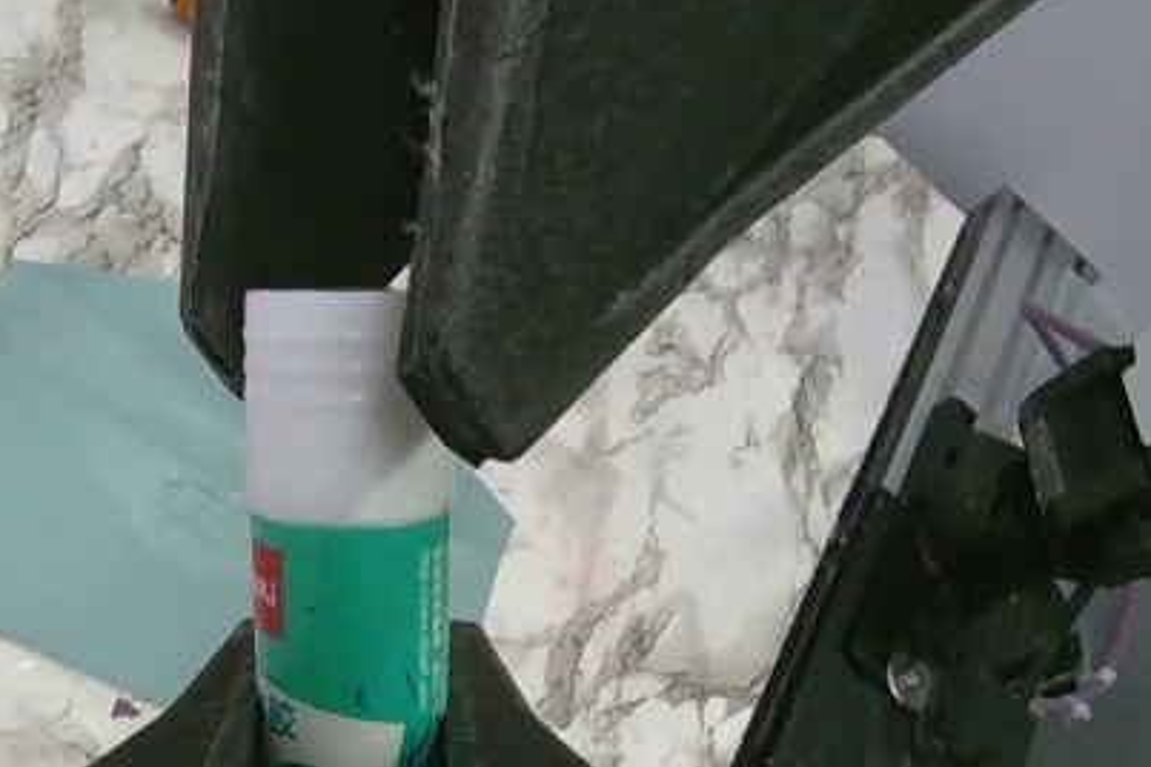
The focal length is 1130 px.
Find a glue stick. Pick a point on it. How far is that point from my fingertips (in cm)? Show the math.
Where the fingertips would meet: pixel (365, 648), depth ≈ 14.9 cm
Glue stick: pixel (345, 465), depth ≈ 10.1 cm
Forward = object depth - fingertip depth = 10.1 - 14.9 = -4.8 cm
Right of the fingertips ≈ 0.0 cm
Down from the fingertips ≈ -2.3 cm
Straight-line distance = sqrt(forward^2 + right^2 + down^2) = sqrt((-4.8)^2 + 0.0^2 + (-2.3)^2) = 5.3 cm
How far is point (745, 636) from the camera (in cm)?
50.4
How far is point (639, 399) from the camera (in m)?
0.53
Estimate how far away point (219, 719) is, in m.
0.11
